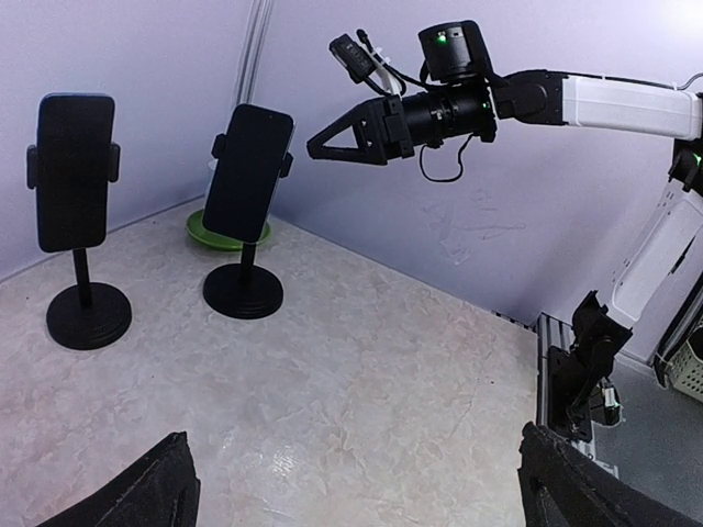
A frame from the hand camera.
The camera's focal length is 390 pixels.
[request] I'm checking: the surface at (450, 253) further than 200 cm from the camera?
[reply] no
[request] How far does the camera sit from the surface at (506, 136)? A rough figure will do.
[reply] roughly 61 cm
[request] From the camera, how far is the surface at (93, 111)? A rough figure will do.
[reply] roughly 26 cm
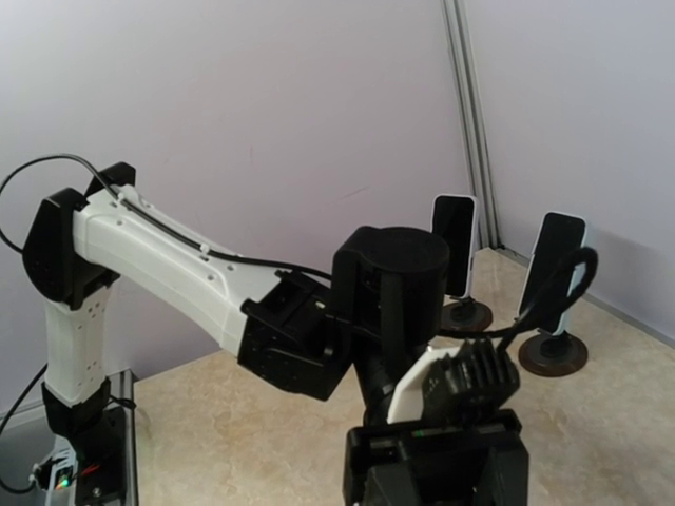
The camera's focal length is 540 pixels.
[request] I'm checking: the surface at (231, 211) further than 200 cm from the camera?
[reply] no
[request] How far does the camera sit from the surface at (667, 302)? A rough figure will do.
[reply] roughly 67 cm
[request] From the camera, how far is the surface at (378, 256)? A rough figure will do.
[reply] roughly 32 cm
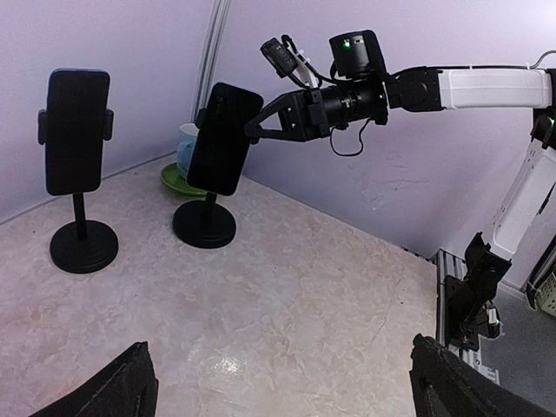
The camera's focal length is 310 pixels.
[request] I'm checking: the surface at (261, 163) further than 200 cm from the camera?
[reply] no
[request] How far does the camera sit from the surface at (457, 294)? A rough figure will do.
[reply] roughly 48 cm
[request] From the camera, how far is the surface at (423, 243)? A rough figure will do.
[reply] roughly 71 cm
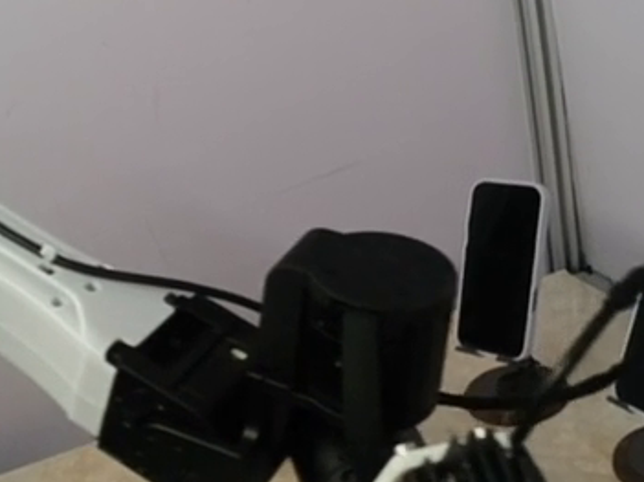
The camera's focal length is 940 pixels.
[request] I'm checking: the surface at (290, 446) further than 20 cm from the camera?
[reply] yes
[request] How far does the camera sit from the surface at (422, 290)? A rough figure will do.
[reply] roughly 34 cm
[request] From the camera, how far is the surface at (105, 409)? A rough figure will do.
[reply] roughly 39 cm
